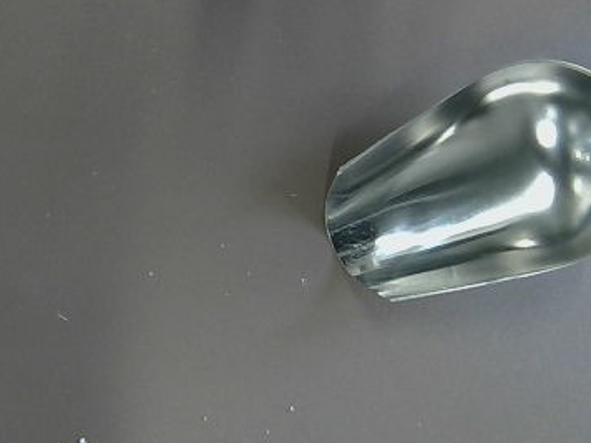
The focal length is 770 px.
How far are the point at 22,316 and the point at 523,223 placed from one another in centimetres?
24.6

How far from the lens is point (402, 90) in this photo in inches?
15.50

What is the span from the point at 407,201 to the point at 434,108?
46mm

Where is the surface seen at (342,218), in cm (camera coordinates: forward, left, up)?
(37.7, -2.3, 0.2)

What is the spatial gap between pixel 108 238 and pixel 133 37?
0.100 meters

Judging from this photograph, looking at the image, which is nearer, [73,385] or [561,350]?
[73,385]

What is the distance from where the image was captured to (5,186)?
36.8 cm

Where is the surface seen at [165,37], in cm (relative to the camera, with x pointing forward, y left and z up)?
(37.9, 6.5, 9.2)

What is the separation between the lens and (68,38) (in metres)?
0.373

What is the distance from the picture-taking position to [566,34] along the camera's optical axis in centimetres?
40.6

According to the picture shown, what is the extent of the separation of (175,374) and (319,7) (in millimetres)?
197

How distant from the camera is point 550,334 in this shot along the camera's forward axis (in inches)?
15.75

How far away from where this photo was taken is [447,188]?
372 millimetres

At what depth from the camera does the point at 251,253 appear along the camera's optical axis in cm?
38.2

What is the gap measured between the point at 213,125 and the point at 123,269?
8.4cm

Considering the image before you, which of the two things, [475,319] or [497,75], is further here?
[475,319]

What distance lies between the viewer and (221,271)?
1.246 ft

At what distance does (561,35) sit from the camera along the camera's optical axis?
0.405 m

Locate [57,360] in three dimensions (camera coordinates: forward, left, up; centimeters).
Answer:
(36.9, 11.5, -6.7)

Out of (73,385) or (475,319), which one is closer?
(73,385)

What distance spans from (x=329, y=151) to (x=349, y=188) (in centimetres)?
2.6
